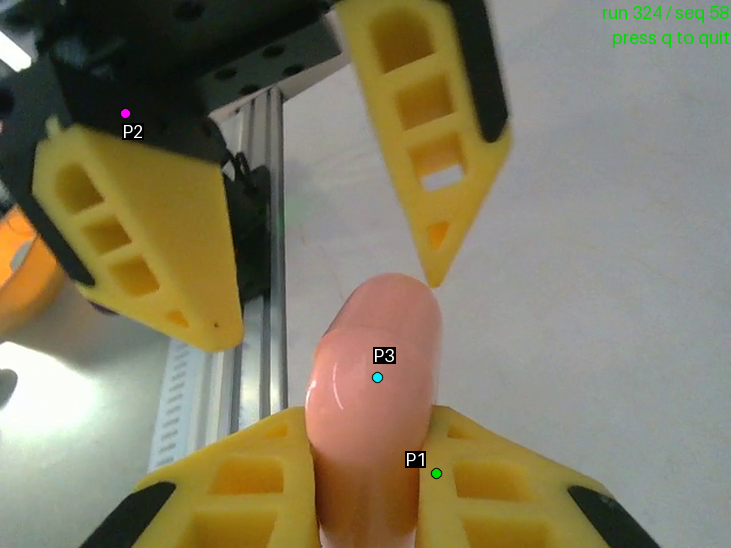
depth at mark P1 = 6.7 centimeters
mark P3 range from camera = 7.0 centimeters
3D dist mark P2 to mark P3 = 8.6 centimeters
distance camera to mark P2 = 10.4 centimeters
